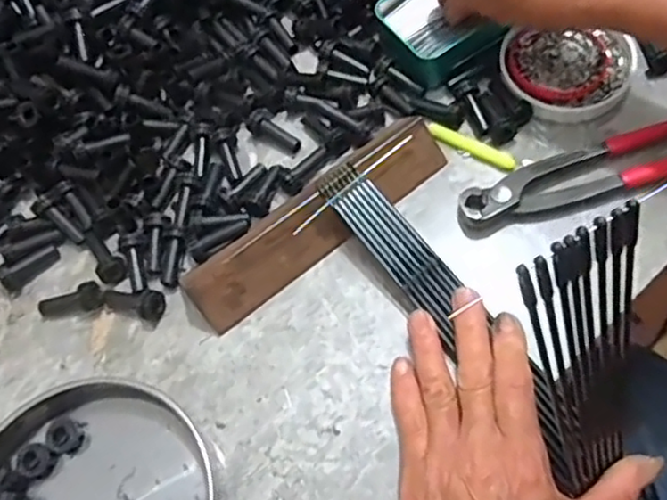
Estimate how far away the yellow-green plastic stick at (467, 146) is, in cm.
43.9
